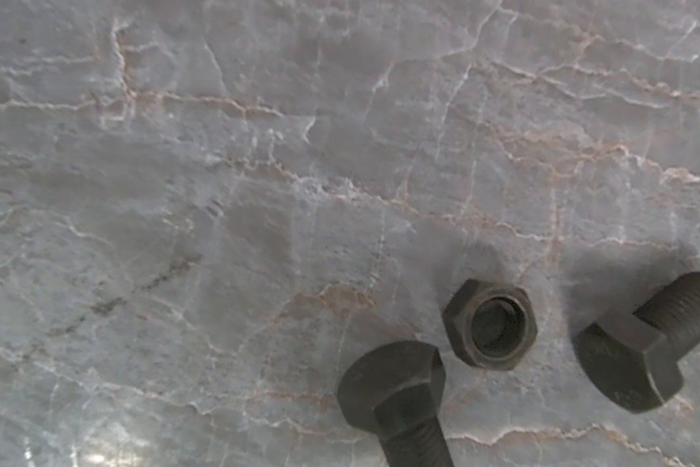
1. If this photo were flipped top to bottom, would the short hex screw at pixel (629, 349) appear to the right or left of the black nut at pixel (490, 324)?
Right.
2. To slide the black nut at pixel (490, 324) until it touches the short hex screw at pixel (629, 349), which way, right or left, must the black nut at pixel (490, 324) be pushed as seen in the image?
Right.
